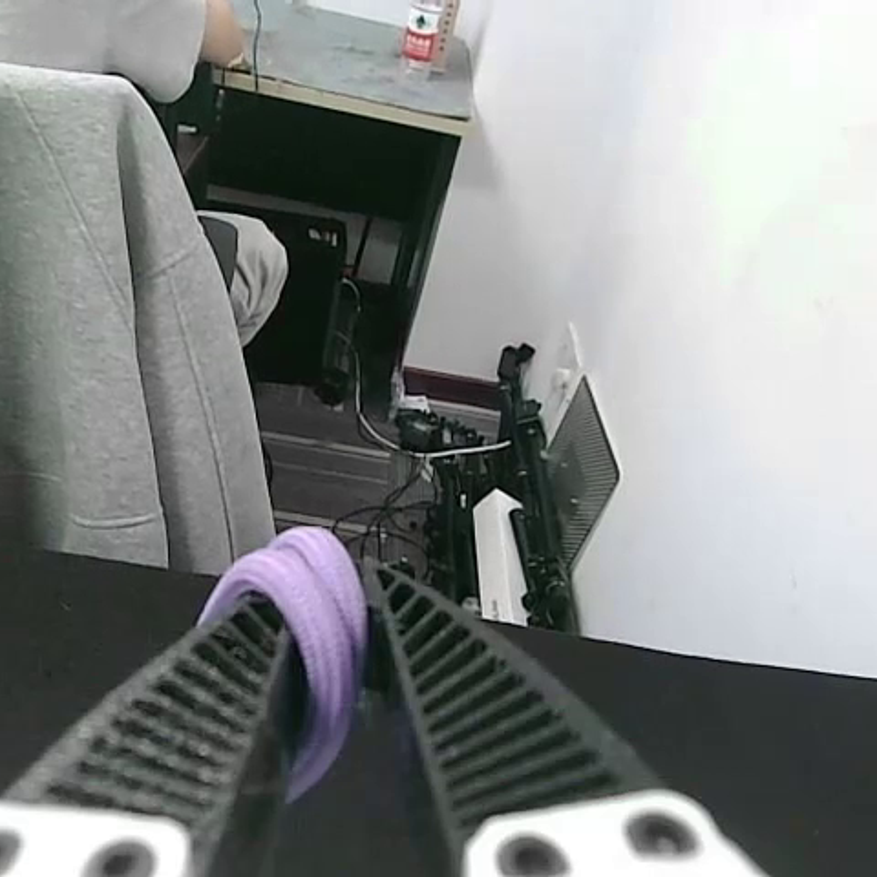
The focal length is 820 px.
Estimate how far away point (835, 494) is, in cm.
76.3
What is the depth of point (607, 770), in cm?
9.0
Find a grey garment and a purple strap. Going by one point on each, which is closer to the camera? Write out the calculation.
Grey garment: at (37, 375), depth: about 61.8 cm
Purple strap: at (306, 574), depth: about 12.4 cm
Comparison: 12.4 < 61.8
Closer: purple strap
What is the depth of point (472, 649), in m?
0.113
